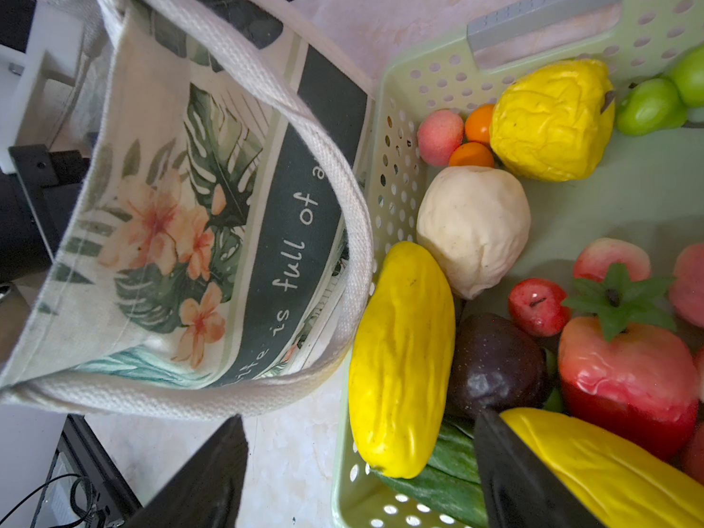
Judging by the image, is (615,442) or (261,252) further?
(261,252)

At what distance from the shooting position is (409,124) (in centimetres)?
26.2

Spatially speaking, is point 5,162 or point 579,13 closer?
point 5,162

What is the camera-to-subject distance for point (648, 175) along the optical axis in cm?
19.5

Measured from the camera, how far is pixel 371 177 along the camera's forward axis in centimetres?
22.1

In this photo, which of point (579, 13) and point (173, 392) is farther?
point (579, 13)

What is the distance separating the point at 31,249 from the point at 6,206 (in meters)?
0.018

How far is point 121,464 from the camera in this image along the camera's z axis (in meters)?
0.482

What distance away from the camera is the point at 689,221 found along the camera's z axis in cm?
18.1

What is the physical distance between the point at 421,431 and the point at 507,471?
8.6 centimetres

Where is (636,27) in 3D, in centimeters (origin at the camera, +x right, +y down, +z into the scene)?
(16.4, -12.7, 17.3)

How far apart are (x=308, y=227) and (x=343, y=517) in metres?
0.161

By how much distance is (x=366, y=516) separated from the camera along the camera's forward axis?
0.624 ft

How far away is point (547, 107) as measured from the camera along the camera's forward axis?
7.07 inches

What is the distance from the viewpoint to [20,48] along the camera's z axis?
0.161 m

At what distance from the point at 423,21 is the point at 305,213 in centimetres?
26.4

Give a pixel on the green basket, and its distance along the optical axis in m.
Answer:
(687, 194), 0.183 m

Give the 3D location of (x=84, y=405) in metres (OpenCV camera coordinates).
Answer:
(-0.101, 0.050, 0.127)
